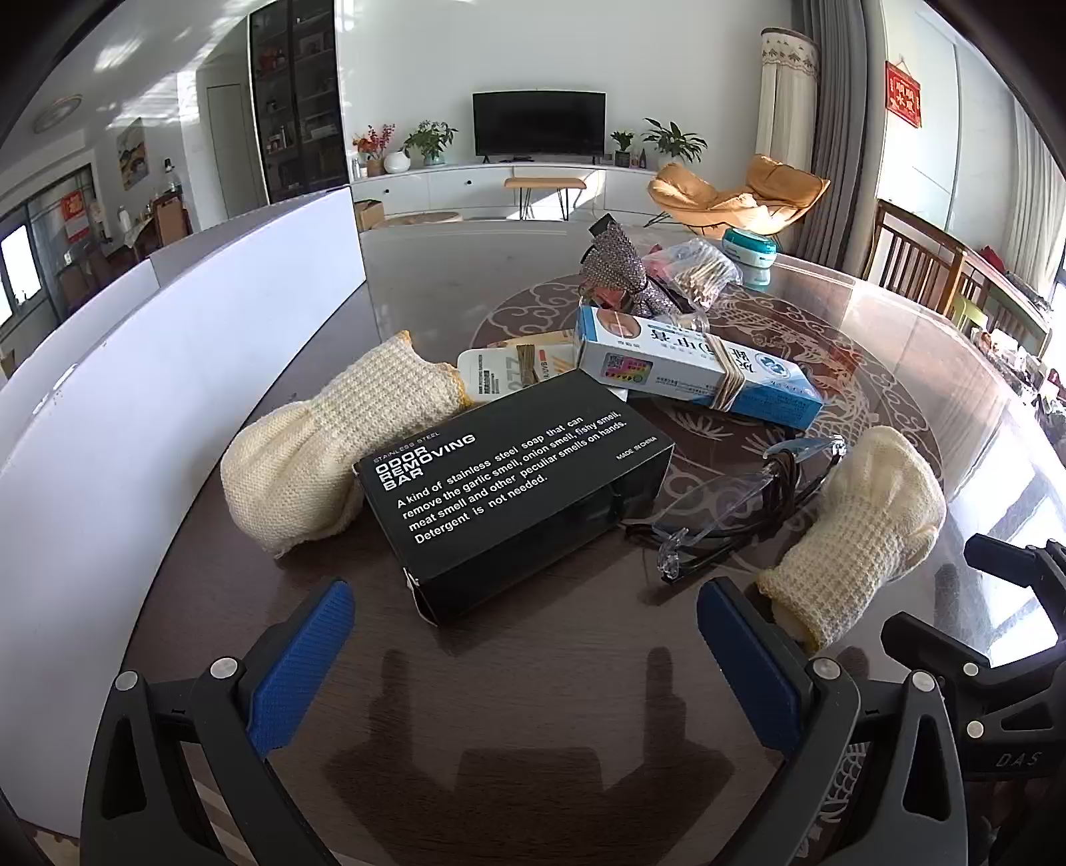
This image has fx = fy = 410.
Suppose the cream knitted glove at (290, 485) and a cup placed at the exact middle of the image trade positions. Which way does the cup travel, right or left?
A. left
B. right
A
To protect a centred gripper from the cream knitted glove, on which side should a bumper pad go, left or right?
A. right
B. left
B
